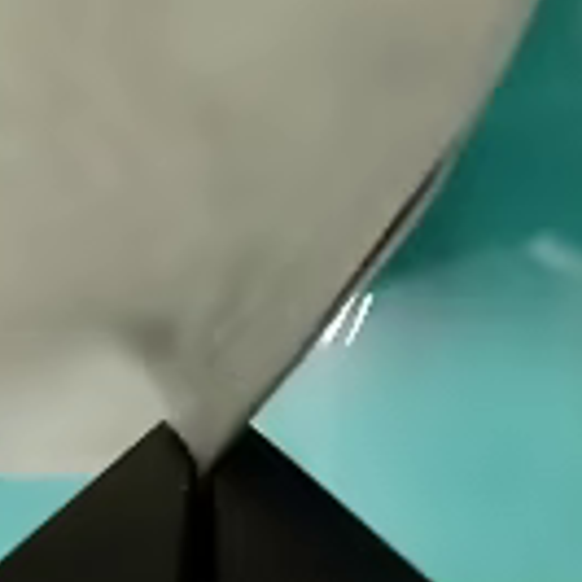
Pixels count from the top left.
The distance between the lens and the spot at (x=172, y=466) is 14 cm.
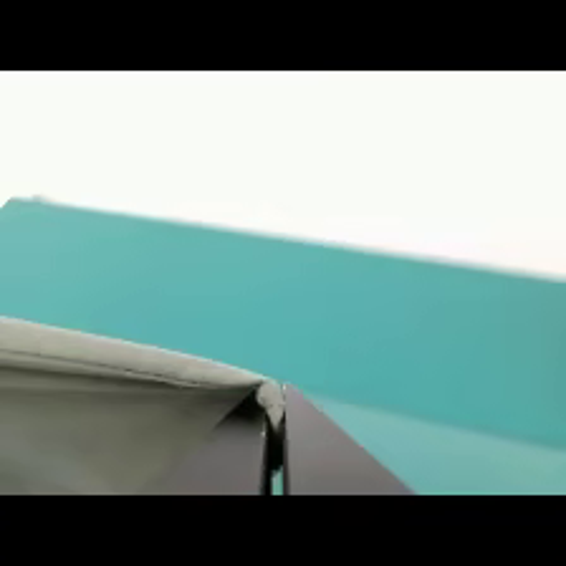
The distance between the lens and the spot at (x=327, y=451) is 12 cm.
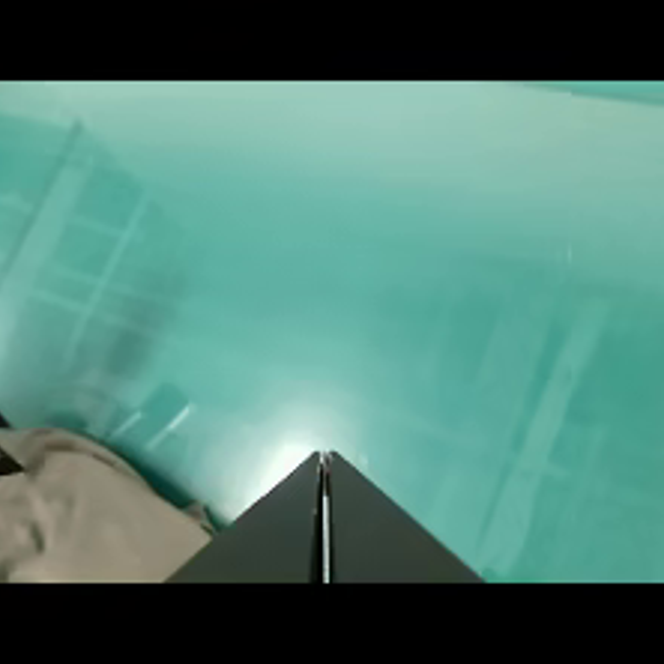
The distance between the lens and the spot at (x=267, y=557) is 11 cm.
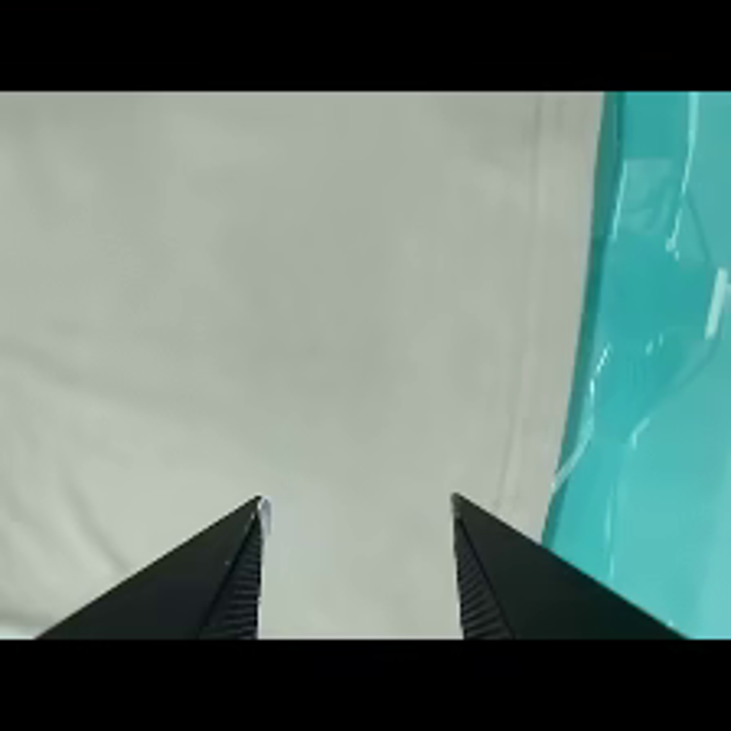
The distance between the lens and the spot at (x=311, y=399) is 31 cm.
